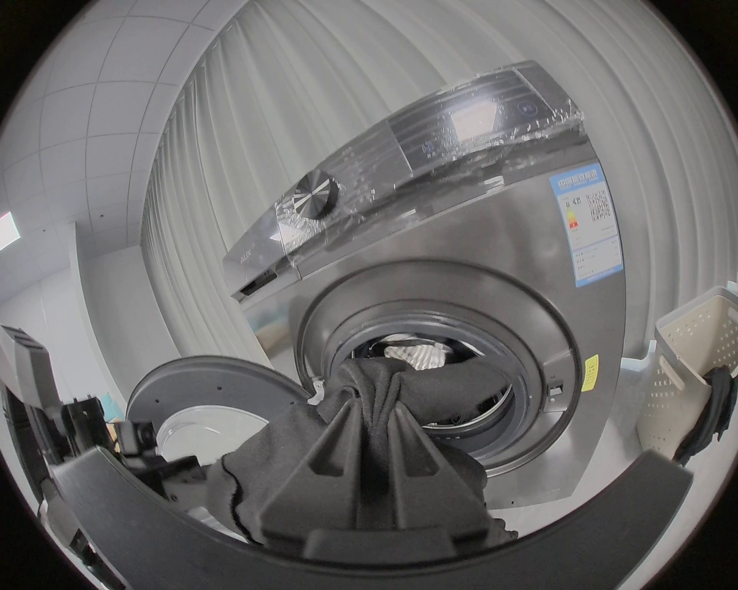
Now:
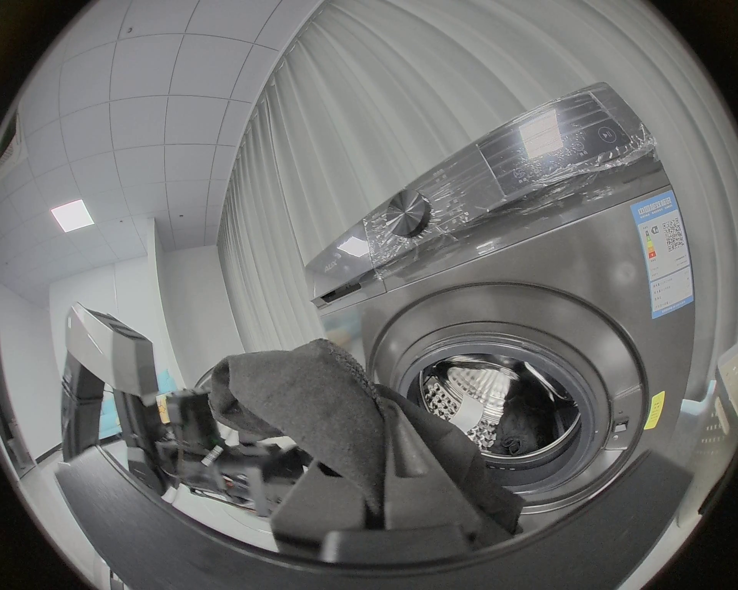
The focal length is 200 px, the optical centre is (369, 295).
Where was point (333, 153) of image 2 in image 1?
[258, 136]
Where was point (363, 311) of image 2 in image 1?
[287, 300]
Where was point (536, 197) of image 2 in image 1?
[445, 171]
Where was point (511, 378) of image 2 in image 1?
[445, 352]
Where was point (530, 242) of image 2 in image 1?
[440, 217]
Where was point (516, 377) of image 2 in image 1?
[450, 350]
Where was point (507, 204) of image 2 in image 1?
[414, 179]
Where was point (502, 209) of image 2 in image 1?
[409, 185]
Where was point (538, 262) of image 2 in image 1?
[450, 237]
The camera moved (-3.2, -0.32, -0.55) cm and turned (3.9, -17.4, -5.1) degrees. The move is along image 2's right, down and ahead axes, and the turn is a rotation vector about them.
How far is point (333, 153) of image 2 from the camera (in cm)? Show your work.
In image 1: (258, 136)
Lens distortion: too large to triangulate
Depth: about 88.2 cm
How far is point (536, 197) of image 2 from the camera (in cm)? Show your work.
In image 1: (445, 171)
Lens distortion: too large to triangulate
Depth: about 14.3 cm
